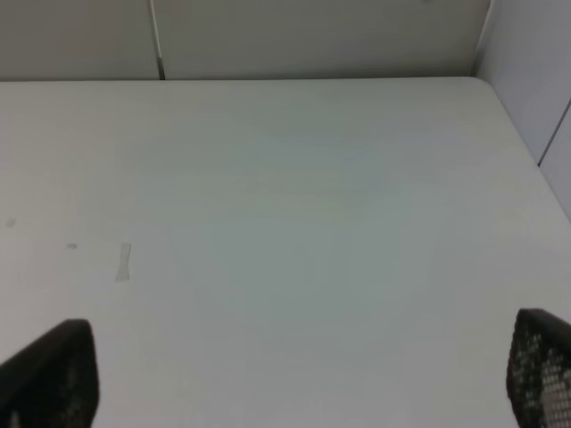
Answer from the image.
Input: What is the depth value of the surface at column 347, row 365? In cm, please.
Output: 41.2cm
Input: how far between the surface at column 492, row 246 and the surface at column 256, row 220
In cm, please.
Output: 22.0cm
Input: Depth of the surface at column 319, row 142 from the viewer? In cm, please.
Output: 60.2cm
